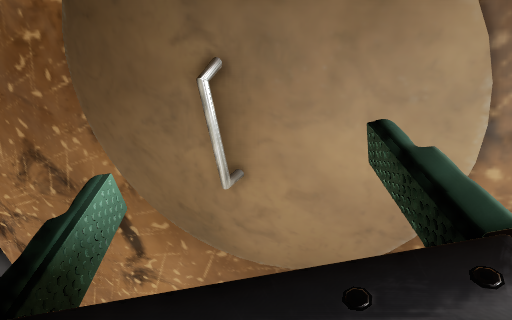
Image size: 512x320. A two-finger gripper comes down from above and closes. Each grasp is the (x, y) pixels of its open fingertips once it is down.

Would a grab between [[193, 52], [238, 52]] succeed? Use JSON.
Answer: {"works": false, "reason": "slips"}

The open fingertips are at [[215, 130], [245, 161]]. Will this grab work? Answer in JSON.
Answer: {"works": false, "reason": "finger_hits_object"}

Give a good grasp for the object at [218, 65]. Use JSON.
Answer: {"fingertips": [[205, 125], [248, 121]]}

